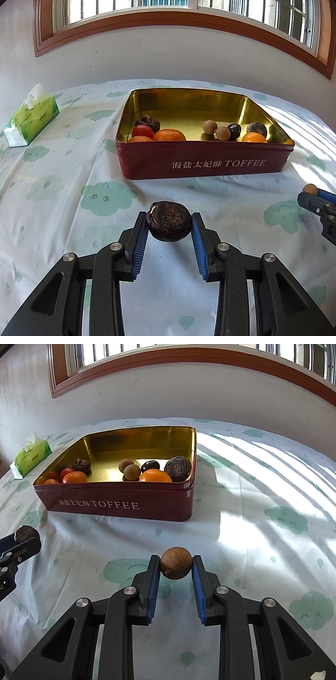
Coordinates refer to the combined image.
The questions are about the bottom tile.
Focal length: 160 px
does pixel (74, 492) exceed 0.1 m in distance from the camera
yes
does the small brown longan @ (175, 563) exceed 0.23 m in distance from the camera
no
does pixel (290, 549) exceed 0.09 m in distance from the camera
yes
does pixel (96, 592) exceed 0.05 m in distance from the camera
yes
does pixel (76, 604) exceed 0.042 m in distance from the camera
yes
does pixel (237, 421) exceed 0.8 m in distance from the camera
no
